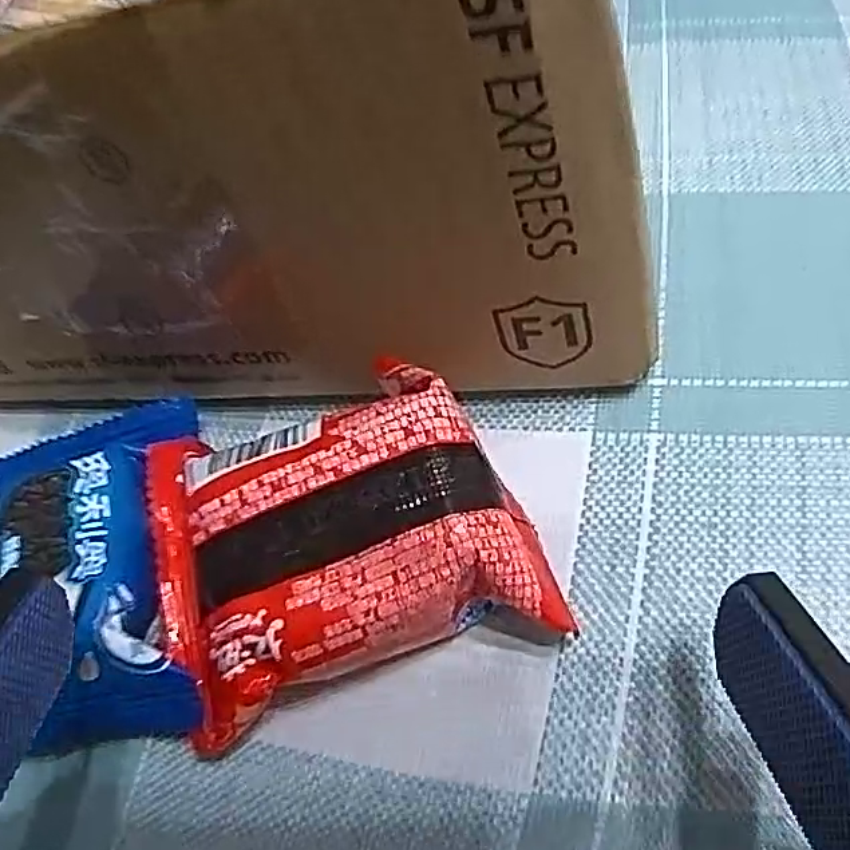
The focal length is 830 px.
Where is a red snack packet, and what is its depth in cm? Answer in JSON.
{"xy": [327, 546], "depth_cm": 13.5}
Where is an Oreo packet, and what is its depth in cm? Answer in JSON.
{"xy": [59, 505], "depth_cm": 15.6}
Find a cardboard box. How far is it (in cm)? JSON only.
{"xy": [304, 172], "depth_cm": 13.1}
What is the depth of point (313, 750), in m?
0.139
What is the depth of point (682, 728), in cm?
12.2
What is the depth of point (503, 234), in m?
0.135
